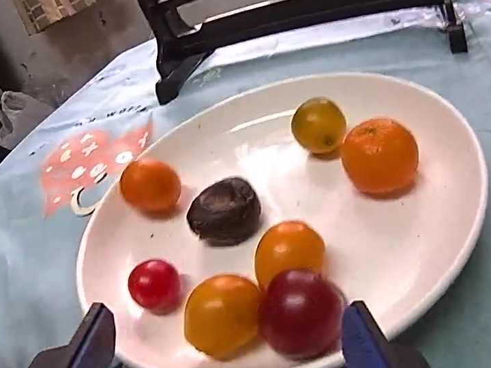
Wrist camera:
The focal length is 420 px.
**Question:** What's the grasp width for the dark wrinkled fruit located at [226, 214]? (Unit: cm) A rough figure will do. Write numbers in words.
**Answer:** four centimetres

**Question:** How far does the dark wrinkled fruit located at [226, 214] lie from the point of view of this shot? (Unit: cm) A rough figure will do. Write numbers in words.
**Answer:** twenty-five centimetres

